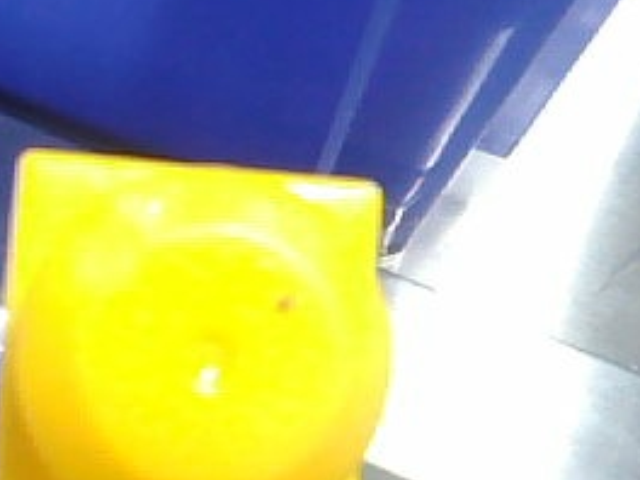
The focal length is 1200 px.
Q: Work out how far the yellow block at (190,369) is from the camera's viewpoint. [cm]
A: approx. 8.4 centimetres
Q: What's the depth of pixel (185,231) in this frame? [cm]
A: approx. 8.8 centimetres
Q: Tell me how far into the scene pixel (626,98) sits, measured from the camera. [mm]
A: approx. 306 millimetres
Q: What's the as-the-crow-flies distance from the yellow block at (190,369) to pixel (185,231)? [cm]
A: approx. 1.1 centimetres
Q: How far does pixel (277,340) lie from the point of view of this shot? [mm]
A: approx. 86 millimetres
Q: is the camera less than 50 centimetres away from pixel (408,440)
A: yes
